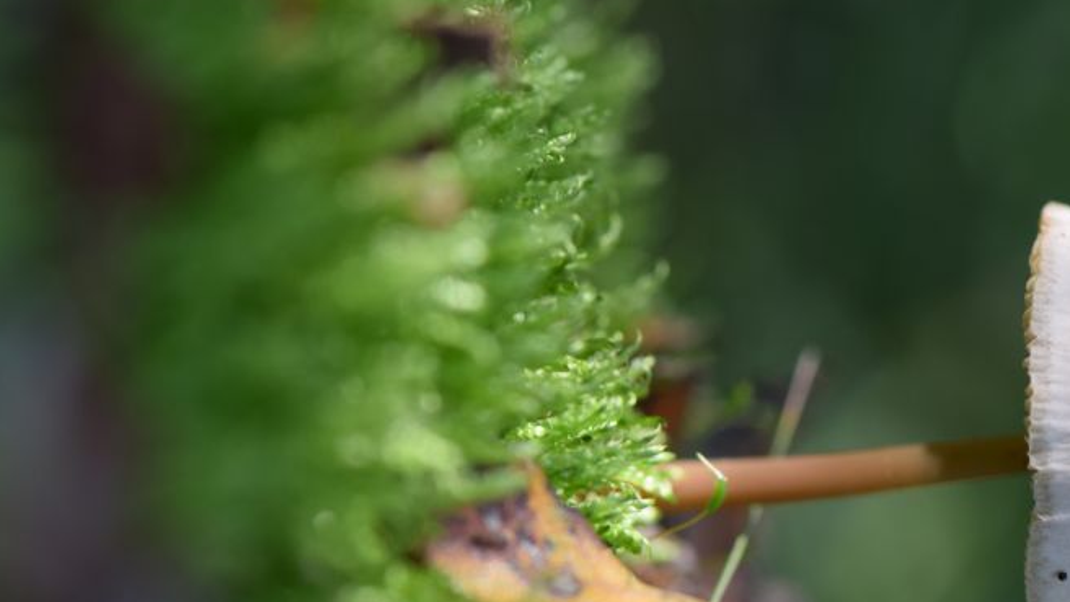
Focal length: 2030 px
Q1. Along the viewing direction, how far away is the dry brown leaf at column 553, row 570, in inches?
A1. 4.7 inches

